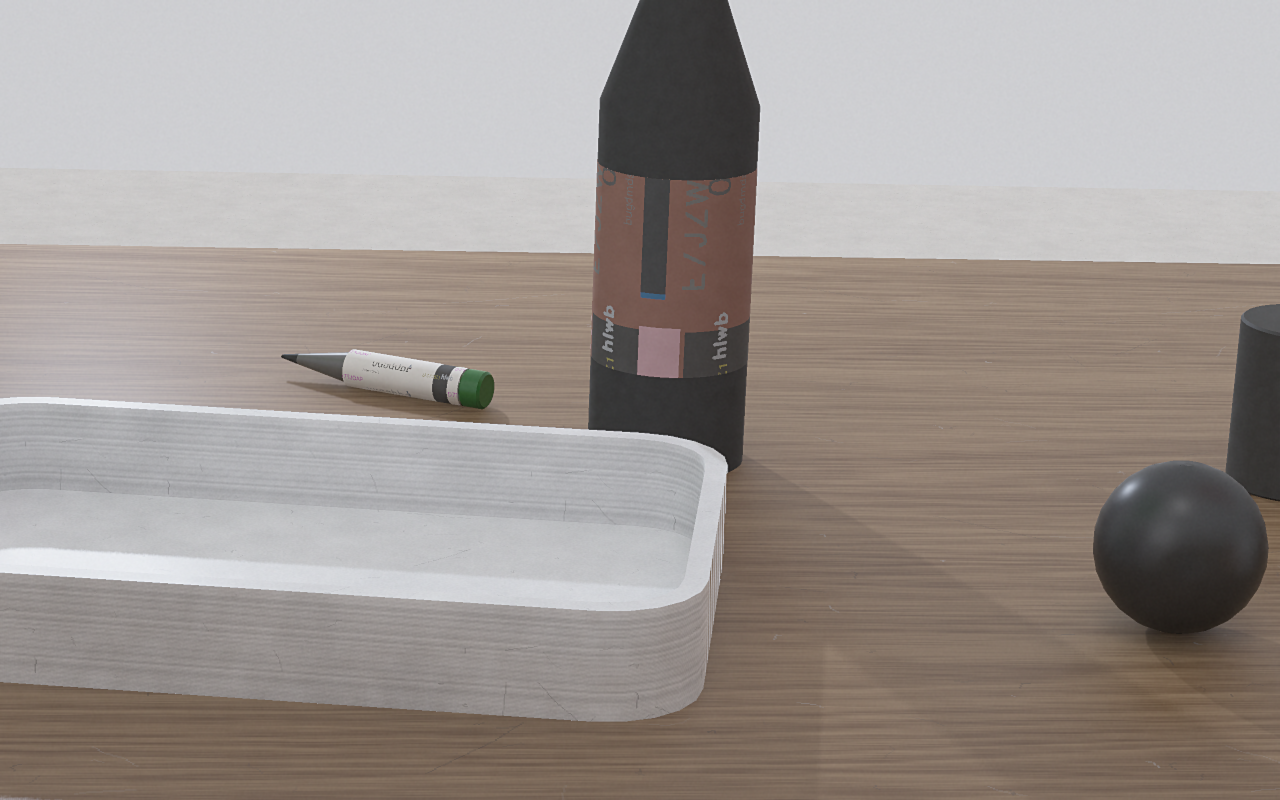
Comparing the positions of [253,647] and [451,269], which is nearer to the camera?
[253,647]

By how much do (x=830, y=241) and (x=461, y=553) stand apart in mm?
4356

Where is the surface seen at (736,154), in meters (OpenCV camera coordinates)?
(0.035, -0.090, 1.070)

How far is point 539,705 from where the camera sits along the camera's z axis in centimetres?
87.1

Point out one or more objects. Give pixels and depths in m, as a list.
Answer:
- marker (403, 376): 1.180 m

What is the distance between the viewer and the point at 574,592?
96.8cm

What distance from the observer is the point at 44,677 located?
2.892ft

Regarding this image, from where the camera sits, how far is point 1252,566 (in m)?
0.939

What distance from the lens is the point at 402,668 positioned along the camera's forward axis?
34.31 inches

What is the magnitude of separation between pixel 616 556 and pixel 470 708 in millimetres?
142

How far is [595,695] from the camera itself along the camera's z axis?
86.9cm

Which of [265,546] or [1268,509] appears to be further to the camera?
[1268,509]

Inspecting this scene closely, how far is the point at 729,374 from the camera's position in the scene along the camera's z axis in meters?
1.096

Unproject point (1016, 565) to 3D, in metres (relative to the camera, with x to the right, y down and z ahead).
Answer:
(0.132, 0.058, 1.020)

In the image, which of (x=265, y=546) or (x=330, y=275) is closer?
(x=265, y=546)

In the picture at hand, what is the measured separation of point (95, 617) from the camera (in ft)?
2.869

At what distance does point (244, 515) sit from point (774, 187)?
15.609 ft

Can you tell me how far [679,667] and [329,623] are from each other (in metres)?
0.106
